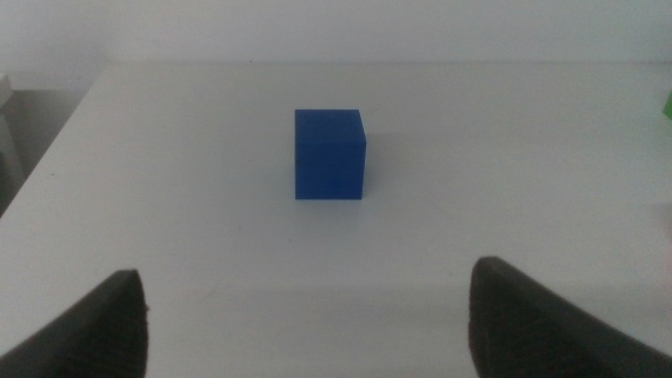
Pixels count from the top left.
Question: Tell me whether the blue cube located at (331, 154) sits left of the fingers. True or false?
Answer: False.

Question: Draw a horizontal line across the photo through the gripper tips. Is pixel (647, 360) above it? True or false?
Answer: False.

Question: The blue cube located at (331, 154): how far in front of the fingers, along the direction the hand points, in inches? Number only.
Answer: 10

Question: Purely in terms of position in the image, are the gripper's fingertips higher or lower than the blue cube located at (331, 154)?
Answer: Lower.

